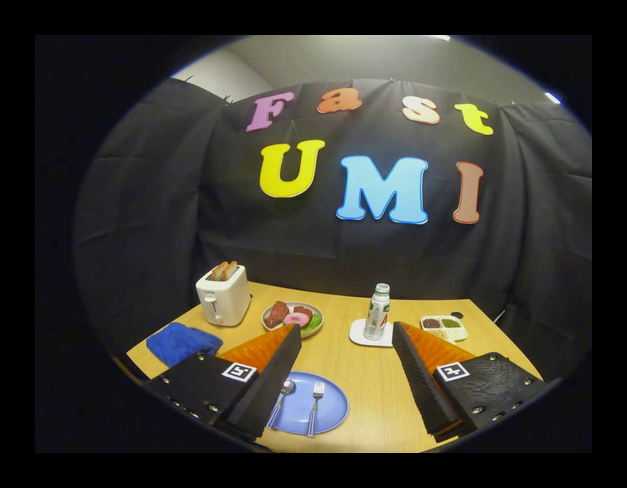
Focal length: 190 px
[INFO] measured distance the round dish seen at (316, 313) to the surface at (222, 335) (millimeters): 331
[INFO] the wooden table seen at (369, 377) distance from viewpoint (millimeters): 318
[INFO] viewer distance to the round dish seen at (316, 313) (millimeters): 608
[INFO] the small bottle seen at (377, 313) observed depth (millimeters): 452
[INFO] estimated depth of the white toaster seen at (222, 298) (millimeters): 509
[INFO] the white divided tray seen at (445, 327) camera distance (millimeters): 443
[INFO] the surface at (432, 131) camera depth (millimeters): 510
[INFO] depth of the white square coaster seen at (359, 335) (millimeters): 489
